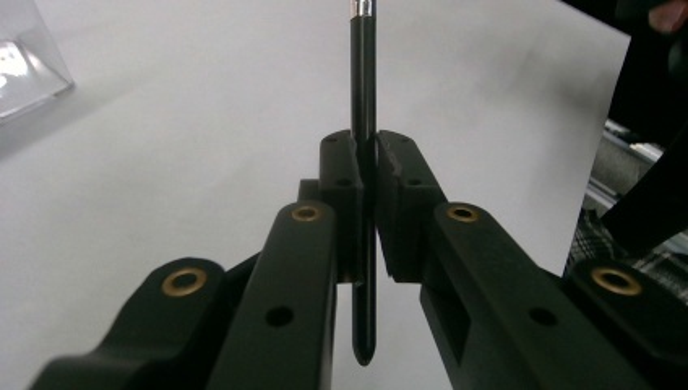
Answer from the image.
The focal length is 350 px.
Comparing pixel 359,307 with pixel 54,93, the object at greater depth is pixel 54,93.
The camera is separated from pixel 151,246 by 17 cm.
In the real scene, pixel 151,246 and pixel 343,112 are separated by 15 cm, point to point.
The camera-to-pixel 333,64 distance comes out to 27 cm.
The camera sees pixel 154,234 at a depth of 17 cm.
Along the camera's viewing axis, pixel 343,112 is 25 cm out.
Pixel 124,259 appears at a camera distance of 16 cm.
